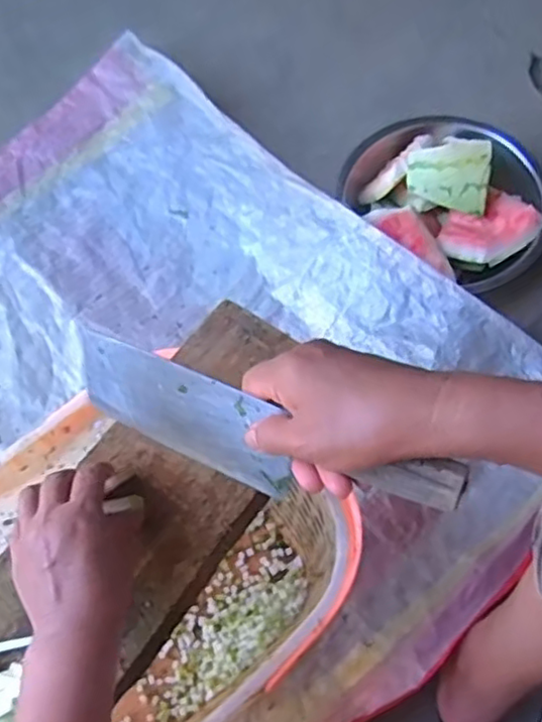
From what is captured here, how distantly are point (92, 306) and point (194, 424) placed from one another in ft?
1.67

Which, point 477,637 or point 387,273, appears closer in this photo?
point 477,637

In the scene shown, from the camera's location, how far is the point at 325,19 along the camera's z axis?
43.80 inches

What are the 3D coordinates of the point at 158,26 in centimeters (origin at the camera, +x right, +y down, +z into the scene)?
(-17.1, -50.2, 111.4)

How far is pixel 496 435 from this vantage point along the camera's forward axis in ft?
1.04

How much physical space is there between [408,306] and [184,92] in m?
0.46

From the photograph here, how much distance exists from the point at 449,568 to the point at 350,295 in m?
0.35

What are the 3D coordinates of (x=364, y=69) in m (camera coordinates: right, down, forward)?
(0.140, -0.427, 1.075)

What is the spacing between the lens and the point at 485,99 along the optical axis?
40.00 inches

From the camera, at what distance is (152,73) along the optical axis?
1027mm

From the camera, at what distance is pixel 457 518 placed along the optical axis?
0.72 m

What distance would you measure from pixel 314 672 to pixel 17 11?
1068mm

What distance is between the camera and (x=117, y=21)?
112.1 cm

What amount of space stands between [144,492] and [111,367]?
0.404 ft

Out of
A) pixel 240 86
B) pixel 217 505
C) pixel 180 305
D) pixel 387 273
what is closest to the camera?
pixel 217 505

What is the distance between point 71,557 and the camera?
0.42 metres

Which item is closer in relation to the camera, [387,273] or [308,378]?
[308,378]

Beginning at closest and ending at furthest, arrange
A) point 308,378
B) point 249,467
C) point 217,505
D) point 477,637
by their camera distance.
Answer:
point 308,378, point 249,467, point 217,505, point 477,637

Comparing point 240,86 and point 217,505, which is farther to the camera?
point 240,86

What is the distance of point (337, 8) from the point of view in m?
1.12

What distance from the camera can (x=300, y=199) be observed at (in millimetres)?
896

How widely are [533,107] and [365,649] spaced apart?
2.598 feet

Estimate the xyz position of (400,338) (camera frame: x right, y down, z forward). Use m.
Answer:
(0.154, -0.024, 0.809)
